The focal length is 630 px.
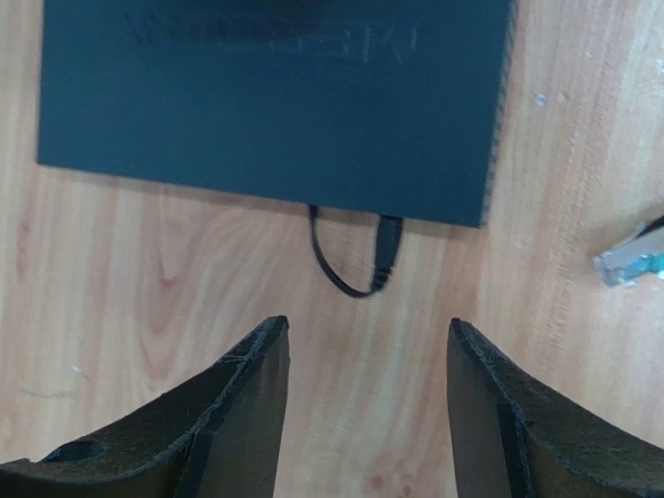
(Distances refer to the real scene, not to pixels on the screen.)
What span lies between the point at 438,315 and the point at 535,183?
5.5cm

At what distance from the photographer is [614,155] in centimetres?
19.3

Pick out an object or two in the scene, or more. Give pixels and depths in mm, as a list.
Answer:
- short black lead [388, 250]: 218 mm

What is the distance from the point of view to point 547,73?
197mm

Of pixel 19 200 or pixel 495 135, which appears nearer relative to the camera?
pixel 495 135

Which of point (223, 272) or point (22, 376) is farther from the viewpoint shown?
point (22, 376)

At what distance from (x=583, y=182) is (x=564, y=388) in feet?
0.22

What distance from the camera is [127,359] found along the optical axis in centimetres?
25.5

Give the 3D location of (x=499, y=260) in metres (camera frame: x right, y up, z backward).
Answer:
(0.056, -0.004, -0.206)

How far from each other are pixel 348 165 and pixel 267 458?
3.89 inches

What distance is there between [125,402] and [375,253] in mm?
122

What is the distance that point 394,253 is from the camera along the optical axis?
0.713ft

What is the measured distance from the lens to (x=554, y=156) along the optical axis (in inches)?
7.81

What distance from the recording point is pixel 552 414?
0.295 feet

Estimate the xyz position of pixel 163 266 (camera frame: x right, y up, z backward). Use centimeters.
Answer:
(-6.4, -0.7, -24.6)

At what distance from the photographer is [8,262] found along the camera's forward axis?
0.27m

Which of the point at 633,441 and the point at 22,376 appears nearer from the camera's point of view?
the point at 633,441

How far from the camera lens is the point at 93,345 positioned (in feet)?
0.85
